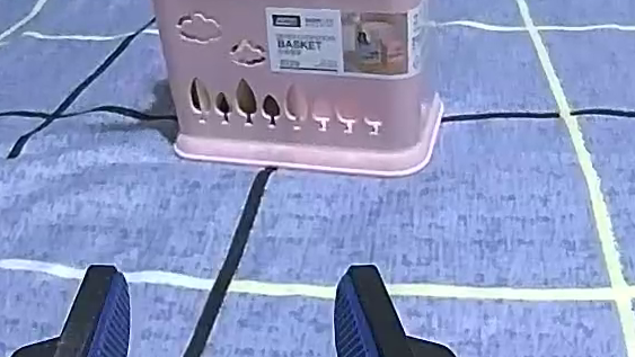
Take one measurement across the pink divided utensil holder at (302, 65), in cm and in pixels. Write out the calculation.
True size ~ 14.1 cm
Edges: (161, 36), (428, 24)
Size in pixels = sqrt((428 - 161)**2 + (36 - 24)**2) = 267 px
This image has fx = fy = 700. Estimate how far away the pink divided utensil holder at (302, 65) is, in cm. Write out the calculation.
Distance = focal length * true size / size in pixels = 700 * 14.1 / 267 = 37.0 cm
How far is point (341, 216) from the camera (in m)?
0.325
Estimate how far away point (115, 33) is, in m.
0.613
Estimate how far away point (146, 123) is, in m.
0.439
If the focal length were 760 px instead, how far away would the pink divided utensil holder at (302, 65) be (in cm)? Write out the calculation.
Distance = focal length * true size / size in pixels = 760 * 14.1 / 267 = 40.1 cm
